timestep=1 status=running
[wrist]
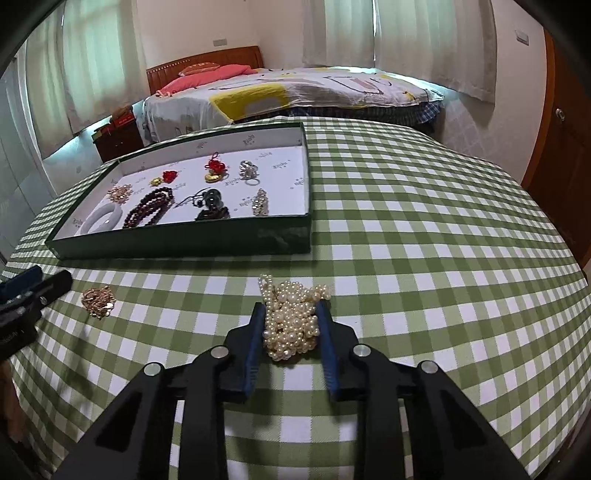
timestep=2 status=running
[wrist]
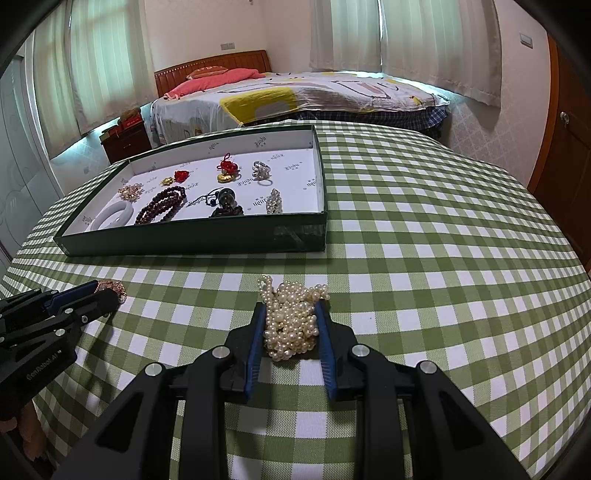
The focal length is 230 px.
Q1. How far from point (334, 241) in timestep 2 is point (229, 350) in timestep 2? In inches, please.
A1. approx 4.7 inches

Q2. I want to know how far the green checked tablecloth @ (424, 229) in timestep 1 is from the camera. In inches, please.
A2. 6.7 inches.

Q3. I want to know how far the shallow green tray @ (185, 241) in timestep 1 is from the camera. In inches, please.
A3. The shallow green tray @ (185, 241) in timestep 1 sits about 6.0 inches away.

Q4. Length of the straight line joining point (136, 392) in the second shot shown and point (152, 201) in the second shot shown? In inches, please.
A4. Straight line: 8.9 inches.

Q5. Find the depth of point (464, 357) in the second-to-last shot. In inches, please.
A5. I'd estimate 3.7 inches.

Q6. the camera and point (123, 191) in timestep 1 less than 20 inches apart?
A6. Yes.

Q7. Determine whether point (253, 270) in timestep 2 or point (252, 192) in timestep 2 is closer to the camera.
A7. That's point (253, 270) in timestep 2.

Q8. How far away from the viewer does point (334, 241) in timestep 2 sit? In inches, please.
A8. Somewhere near 6.7 inches.

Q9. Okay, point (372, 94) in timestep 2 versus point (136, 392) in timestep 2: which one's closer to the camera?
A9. Point (136, 392) in timestep 2 is the nearer one.

